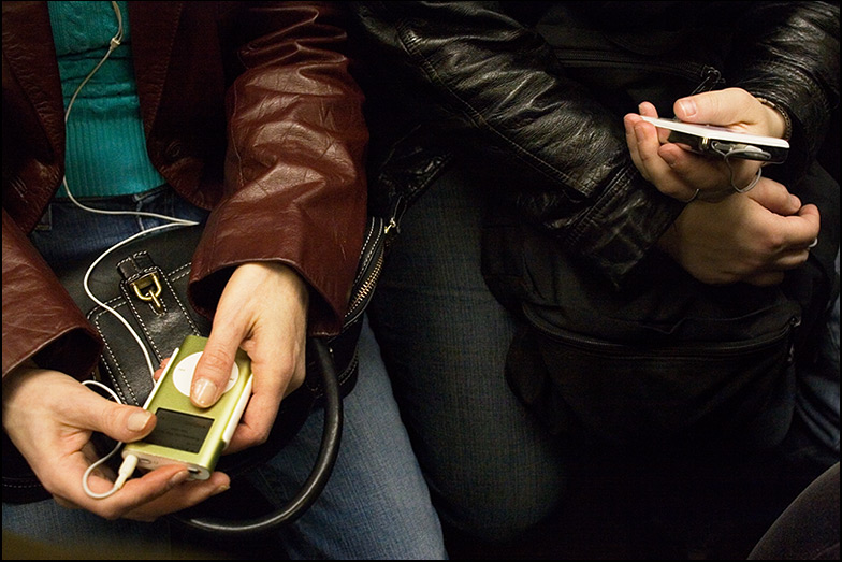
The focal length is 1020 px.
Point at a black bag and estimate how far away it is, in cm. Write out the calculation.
Pixel: (182, 320)
Opposite edges: (78, 262), (333, 456)
Span in pixels = sqrt((333 - 78)**2 + (456 - 262)**2) = 320 px
True span ~ 21.0 cm
Depth = focal length * true span / span in pixels = 1020 * 21.0 / 320 = 66.9 cm
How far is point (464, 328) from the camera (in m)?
0.845
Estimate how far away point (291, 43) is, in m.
0.734
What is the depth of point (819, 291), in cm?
79.9
